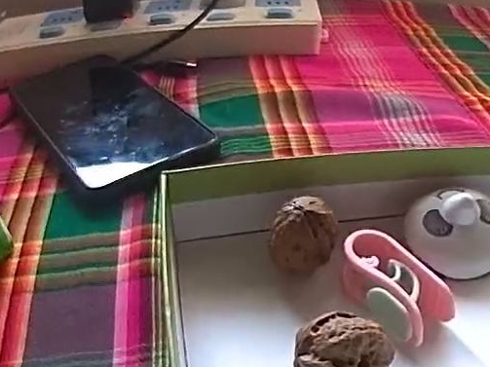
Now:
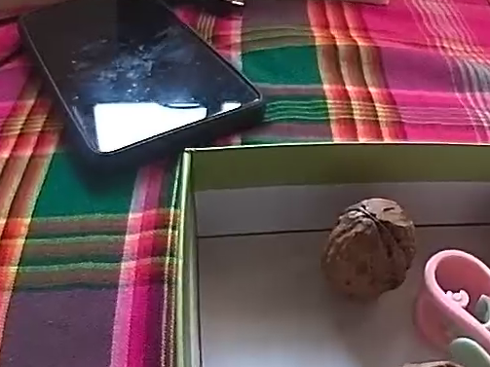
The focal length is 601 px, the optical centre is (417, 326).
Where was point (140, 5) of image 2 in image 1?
[110, 72]
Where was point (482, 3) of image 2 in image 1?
[400, 43]
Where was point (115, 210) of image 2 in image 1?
[109, 229]
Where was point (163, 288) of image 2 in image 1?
[151, 280]
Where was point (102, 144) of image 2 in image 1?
[92, 183]
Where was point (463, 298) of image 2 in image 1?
[374, 261]
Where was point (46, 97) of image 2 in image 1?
[42, 151]
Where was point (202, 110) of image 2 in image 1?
[170, 151]
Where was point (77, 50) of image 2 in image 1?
[63, 111]
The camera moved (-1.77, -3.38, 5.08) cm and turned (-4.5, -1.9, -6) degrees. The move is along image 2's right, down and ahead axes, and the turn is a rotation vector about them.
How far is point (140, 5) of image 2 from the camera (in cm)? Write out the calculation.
Same point in image 1: (110, 72)
Lens distortion: too large to triangulate
Depth ≈ 25.4 cm
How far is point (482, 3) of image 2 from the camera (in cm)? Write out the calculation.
Same point in image 1: (400, 43)
Lens distortion: too large to triangulate
Depth ≈ 35.0 cm
